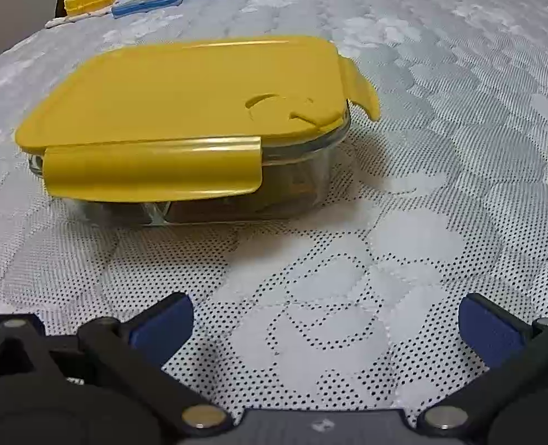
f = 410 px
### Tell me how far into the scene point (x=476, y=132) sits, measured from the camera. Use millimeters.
277 mm

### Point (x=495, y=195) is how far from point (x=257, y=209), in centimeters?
14 cm

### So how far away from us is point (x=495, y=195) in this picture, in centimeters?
22 cm

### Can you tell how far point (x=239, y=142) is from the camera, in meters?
0.18 m

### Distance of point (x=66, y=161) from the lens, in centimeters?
18 cm

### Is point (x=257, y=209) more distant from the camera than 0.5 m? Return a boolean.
False

